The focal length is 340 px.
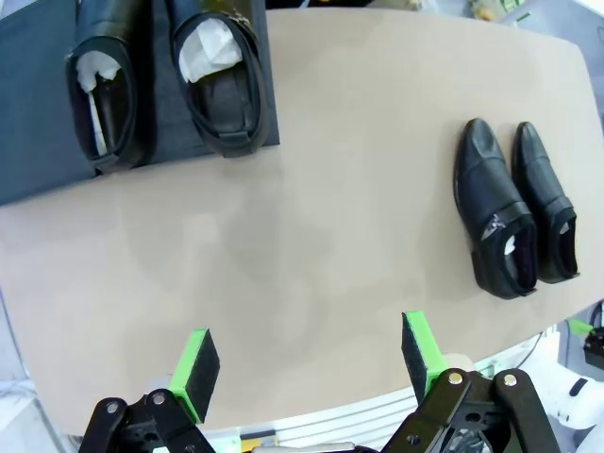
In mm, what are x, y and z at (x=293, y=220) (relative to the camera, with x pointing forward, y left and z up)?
(450, 15, 15)

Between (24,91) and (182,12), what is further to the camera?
(24,91)

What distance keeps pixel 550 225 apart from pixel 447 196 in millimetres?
180

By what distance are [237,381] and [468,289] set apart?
1.257ft

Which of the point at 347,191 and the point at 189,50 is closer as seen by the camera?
the point at 189,50

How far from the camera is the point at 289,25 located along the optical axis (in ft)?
1.404

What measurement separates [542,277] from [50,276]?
779 mm

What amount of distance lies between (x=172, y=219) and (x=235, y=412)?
296 mm

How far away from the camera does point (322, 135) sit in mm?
448

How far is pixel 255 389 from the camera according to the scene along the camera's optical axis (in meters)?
0.458

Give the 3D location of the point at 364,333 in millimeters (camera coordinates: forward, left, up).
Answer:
(479, -86, -148)

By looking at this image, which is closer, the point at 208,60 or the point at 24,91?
the point at 208,60

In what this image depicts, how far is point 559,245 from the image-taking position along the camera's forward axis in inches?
17.99

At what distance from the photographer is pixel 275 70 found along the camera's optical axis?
430 mm

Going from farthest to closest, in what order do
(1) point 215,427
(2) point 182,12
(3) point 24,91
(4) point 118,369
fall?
1. (1) point 215,427
2. (4) point 118,369
3. (3) point 24,91
4. (2) point 182,12

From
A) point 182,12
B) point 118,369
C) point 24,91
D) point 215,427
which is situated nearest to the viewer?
point 182,12

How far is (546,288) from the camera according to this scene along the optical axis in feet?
1.763

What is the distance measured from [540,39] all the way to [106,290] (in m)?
0.901

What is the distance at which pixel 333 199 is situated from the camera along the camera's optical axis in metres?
0.457

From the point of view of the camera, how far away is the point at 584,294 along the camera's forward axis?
564 mm

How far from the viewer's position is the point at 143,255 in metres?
0.420

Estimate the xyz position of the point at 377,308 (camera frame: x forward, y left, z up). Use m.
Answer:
(0.479, -0.103, -0.110)

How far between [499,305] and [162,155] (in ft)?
1.848
